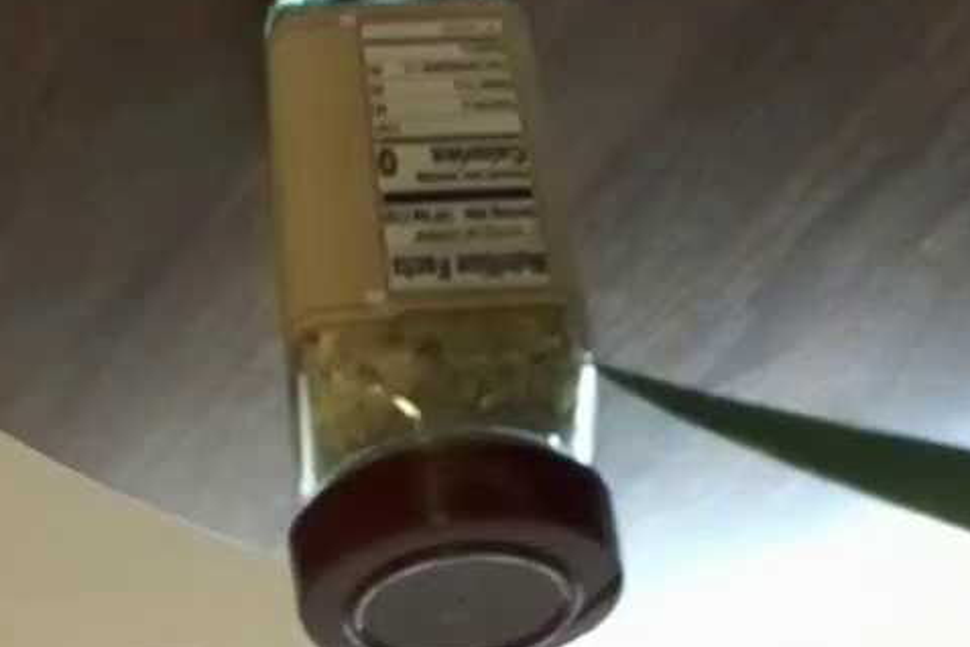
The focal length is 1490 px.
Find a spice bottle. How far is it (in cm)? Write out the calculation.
Location: (456, 560)
Edges: (285, 341), (584, 307)
Size in pixels = √((584 - 285)² + (341 - 307)²) = 301 px
Actual size ≈ 4.1 cm
Distance from the camera = focal length · actual size / size in pixels = 1490 · 4.1 / 301 = 20.3 cm
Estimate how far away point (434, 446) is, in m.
0.19
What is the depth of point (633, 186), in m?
0.28
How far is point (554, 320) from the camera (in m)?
0.20
